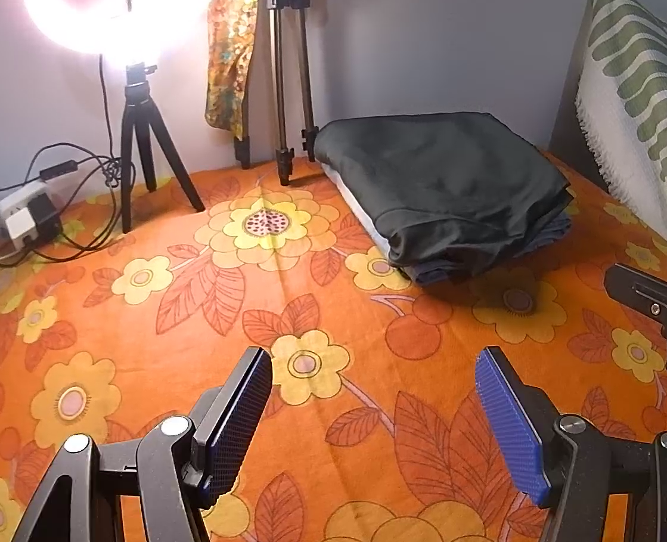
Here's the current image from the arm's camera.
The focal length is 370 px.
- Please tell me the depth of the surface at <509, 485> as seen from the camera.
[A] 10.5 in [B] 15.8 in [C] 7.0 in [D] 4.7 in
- C
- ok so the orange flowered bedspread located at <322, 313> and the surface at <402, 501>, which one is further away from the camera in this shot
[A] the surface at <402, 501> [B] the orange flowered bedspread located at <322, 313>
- B
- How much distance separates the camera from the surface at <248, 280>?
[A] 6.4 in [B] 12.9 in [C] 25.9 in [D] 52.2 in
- B
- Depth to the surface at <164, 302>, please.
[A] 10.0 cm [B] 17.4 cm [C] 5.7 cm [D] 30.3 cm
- D
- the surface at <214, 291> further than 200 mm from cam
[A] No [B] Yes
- B
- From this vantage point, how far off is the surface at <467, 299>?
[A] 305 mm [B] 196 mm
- A
